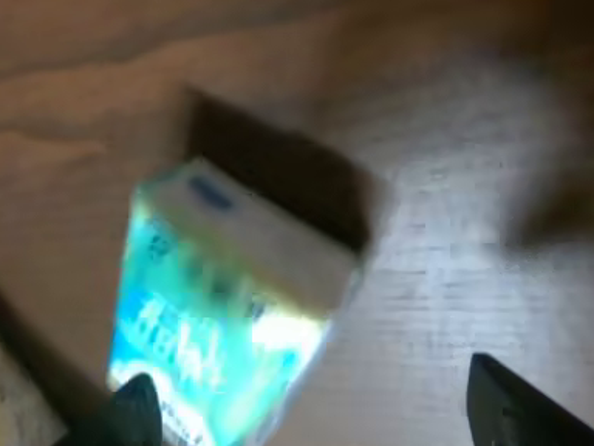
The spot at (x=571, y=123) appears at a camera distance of nine centimetres.
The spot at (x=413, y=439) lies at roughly fifteen centimetres from the camera.
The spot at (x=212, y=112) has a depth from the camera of twelve centimetres.
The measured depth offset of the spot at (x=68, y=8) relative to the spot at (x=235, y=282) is two centimetres.
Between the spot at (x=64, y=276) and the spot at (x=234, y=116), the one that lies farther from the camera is the spot at (x=64, y=276).
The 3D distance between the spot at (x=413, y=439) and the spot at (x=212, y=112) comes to eleven centimetres.
